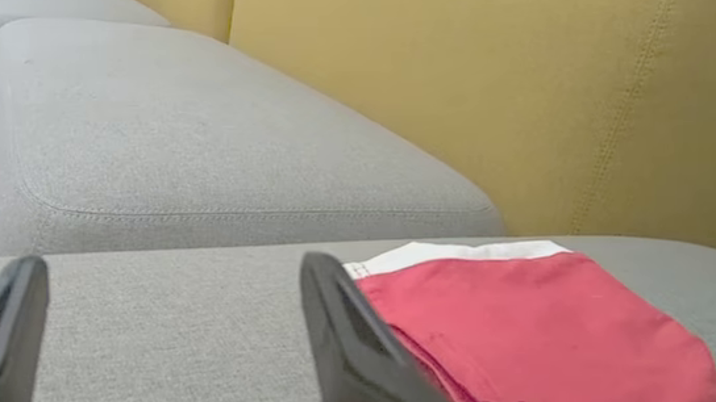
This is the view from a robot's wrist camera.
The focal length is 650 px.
> So how far away from us is the point at [600, 217] in this picture?
A) 81.3 cm
B) 119.2 cm
A
> What depth would a depth sensor at the camera report for the point at [357, 49]?
A) 75.4 cm
B) 114.6 cm
B
> Distance of the point at [498, 379] relative to the point at [641, 153]?
A) 57.6 cm
B) 125.0 cm
A
> Between the point at [621, 170] and the point at [498, 379], which is nearer the lens?
A) the point at [498, 379]
B) the point at [621, 170]
A
